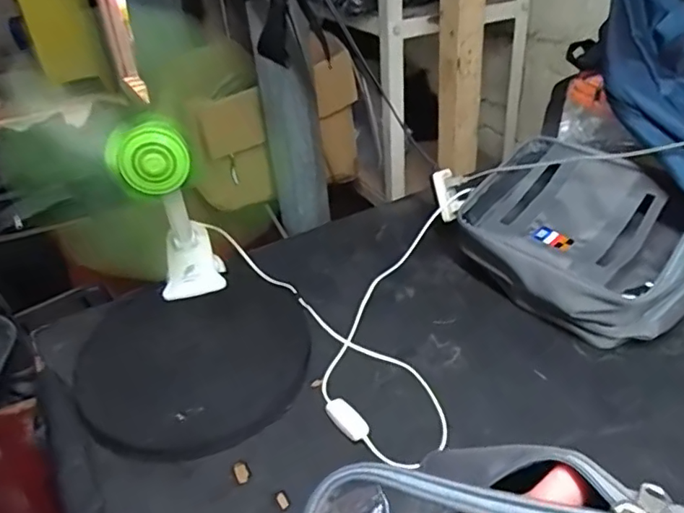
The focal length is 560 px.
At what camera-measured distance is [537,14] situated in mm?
1406

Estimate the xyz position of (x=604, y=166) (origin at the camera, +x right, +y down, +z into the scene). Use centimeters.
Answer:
(36.3, -12.5, 75.2)

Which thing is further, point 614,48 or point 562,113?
point 562,113

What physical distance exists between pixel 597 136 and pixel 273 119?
0.636 metres

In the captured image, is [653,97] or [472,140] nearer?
[653,97]

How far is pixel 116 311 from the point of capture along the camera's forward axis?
78.6 centimetres

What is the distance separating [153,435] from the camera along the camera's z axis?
0.606m

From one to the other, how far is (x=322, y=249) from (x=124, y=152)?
1.193 feet

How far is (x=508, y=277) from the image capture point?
765 mm

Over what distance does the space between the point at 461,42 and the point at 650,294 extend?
0.682 meters

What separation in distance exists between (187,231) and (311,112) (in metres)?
0.455

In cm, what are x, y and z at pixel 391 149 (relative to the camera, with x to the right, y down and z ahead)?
(13.3, -29.0, 149.5)

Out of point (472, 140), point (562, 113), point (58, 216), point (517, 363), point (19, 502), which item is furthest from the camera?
point (58, 216)

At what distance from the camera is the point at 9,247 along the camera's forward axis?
1357mm

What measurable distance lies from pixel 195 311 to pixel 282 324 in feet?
0.391

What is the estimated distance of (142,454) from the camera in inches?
23.42

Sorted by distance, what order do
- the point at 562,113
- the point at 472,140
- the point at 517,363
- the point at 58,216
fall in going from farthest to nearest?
the point at 58,216, the point at 472,140, the point at 562,113, the point at 517,363

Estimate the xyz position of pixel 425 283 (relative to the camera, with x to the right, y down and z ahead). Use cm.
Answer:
(12.5, 4.1, 82.7)

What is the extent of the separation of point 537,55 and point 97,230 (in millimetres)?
1196

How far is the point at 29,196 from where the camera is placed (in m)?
1.438

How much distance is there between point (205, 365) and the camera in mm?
675

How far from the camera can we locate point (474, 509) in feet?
0.801

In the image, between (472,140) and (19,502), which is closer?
(19,502)
